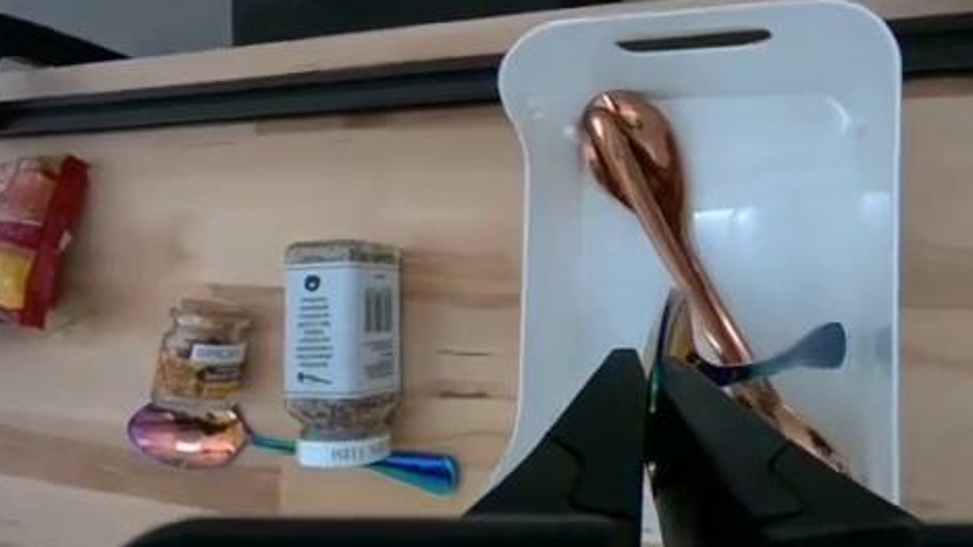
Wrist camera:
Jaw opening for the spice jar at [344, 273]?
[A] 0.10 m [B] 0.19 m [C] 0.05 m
C
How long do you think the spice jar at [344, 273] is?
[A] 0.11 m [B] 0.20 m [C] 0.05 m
A
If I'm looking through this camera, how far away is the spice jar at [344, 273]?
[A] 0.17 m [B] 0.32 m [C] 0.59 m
B
